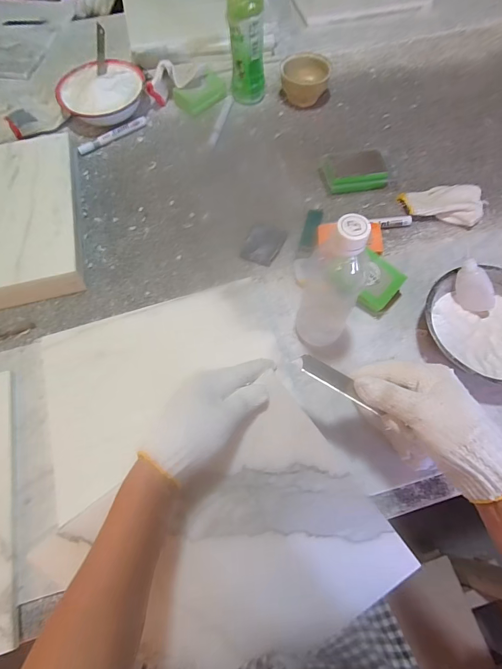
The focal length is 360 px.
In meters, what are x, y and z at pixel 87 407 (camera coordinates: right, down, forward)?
(-0.205, 0.092, 0.450)

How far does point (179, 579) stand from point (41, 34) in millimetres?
1073

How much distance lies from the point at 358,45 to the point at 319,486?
89.2 cm

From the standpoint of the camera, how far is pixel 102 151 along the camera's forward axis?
66.0cm

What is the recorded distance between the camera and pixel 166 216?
0.604 meters

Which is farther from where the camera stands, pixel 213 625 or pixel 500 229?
pixel 500 229

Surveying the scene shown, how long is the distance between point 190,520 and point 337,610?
210mm

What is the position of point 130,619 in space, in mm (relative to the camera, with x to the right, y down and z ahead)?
(-90, 214, 269)

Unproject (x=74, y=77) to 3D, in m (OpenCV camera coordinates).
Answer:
(-0.332, -0.485, 0.676)

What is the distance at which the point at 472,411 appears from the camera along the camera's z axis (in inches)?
11.14

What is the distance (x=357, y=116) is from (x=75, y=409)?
2.359 ft

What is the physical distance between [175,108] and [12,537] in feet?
2.464

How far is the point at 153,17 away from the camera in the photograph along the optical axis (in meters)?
0.738

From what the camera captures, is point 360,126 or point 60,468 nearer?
point 60,468

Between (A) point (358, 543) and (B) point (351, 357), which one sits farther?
(B) point (351, 357)

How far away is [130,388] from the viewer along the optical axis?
1.523 ft

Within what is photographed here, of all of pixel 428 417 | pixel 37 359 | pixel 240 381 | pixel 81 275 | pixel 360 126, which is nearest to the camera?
pixel 428 417

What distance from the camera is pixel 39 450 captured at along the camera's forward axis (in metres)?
0.429

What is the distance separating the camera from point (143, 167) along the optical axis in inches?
25.79

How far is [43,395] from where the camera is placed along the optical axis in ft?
1.508

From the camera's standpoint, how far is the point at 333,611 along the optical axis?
1.358 ft

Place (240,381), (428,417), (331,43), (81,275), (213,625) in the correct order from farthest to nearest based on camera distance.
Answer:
(331,43) > (81,275) > (213,625) > (240,381) > (428,417)

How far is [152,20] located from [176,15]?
5.0 centimetres
